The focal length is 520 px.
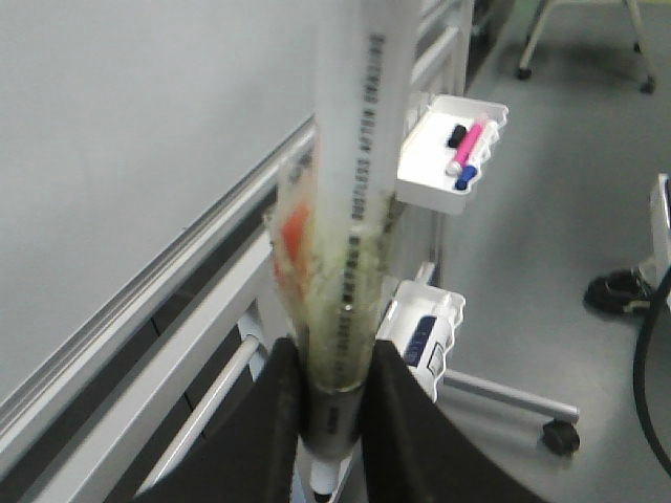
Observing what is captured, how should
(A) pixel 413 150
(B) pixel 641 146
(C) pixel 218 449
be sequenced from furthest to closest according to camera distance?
(B) pixel 641 146
(A) pixel 413 150
(C) pixel 218 449

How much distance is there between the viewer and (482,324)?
1.249m

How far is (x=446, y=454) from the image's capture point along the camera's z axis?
0.237ft

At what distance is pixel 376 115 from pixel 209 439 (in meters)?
0.052

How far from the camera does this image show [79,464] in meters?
0.213

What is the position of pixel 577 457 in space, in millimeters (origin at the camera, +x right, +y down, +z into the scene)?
(462, 435, 1002)

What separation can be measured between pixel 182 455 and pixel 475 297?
3.694 ft

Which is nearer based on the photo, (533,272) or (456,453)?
(456,453)

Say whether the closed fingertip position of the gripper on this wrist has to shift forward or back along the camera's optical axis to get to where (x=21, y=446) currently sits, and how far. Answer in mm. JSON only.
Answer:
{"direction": "forward", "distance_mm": 64}

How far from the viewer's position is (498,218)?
1.544m

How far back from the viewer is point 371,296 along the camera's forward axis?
3.61 inches

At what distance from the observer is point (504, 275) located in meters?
1.366

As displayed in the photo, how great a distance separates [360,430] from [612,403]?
1.174 metres

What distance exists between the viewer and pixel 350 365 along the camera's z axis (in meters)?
0.097

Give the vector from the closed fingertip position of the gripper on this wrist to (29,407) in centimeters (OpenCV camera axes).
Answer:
(-10.7, 2.9, 6.6)

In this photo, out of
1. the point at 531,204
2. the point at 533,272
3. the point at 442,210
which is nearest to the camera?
the point at 442,210

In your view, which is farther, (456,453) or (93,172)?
(93,172)

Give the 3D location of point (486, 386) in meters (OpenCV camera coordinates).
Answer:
(0.311, 0.321, 1.073)

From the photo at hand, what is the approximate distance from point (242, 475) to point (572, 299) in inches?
54.27

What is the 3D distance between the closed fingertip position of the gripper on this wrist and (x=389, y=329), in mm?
540

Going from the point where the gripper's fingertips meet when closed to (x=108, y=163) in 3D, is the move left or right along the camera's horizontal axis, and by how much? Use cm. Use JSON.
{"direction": "left", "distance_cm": 8.3}

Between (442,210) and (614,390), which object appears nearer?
(442,210)

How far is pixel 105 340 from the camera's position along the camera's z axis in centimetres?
20.4

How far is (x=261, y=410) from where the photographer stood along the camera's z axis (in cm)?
8.2

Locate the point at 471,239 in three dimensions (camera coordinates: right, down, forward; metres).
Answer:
(0.386, 0.025, 1.477)

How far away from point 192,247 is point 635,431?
1.104 meters

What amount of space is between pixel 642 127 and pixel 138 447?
211.2 centimetres
